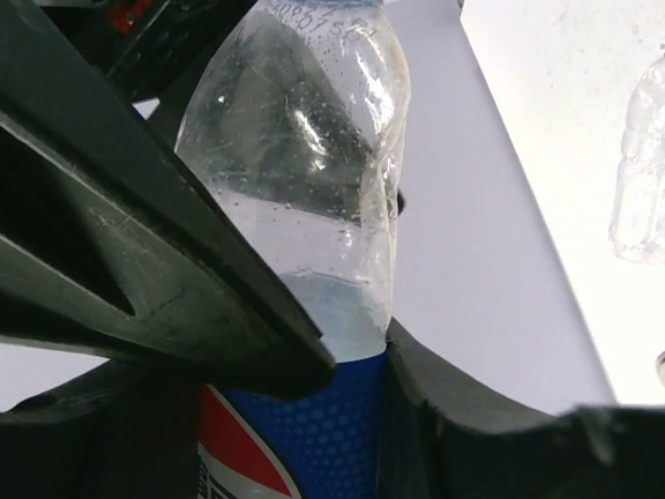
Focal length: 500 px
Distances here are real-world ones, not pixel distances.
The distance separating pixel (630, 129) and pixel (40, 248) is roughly 49.3 centimeters.
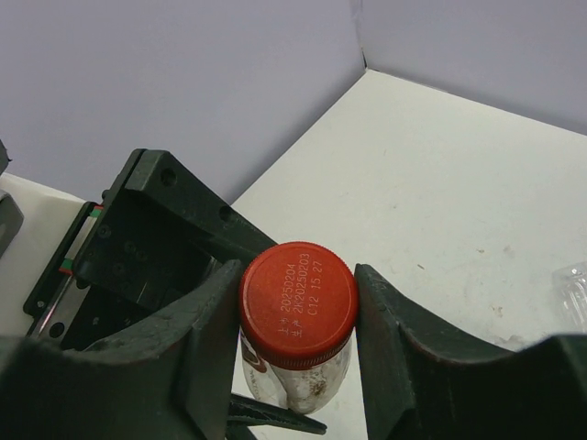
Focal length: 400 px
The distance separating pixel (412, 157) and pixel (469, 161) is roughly 10.1 centimeters.
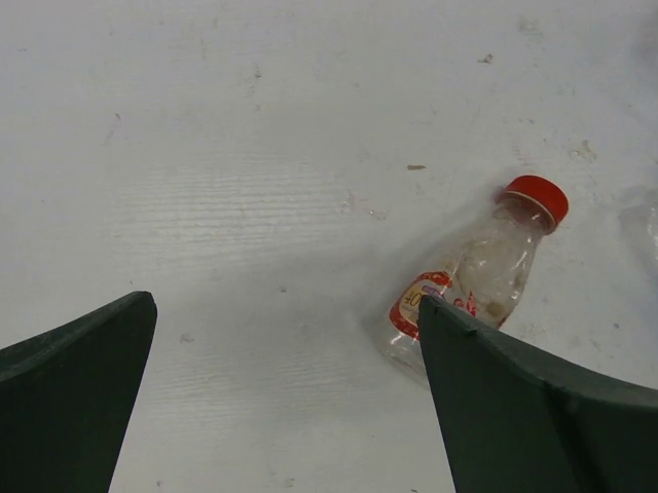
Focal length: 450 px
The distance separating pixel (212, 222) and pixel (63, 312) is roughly 11.3 centimeters.
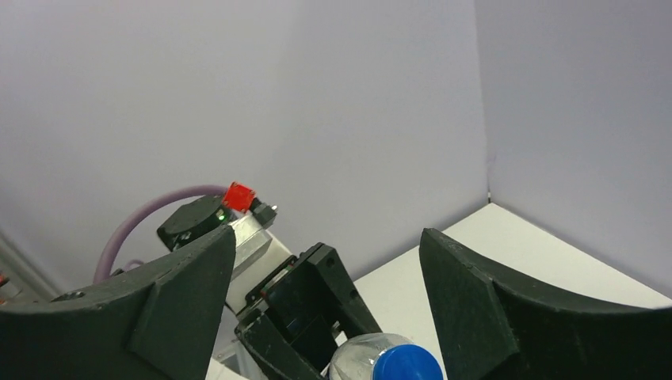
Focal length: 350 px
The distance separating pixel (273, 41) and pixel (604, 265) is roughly 85.1 centimeters.
